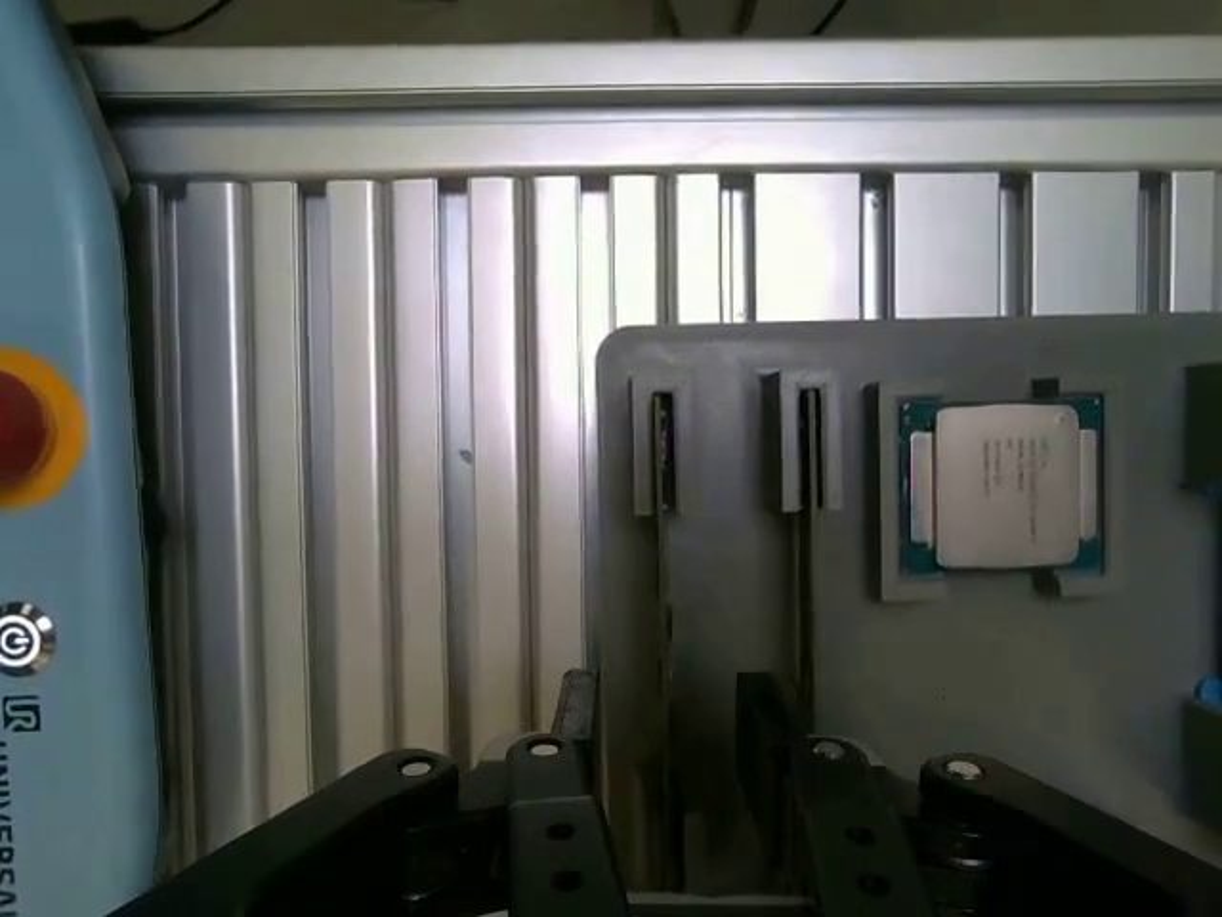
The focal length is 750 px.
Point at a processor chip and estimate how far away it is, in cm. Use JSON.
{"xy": [1001, 480], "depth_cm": 19.2}
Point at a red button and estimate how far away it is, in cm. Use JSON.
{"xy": [41, 423], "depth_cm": 16.8}
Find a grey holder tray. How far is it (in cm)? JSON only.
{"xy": [728, 440], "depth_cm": 20.5}
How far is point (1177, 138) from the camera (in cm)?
21.2
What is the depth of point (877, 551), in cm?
20.4
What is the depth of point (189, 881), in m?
0.07
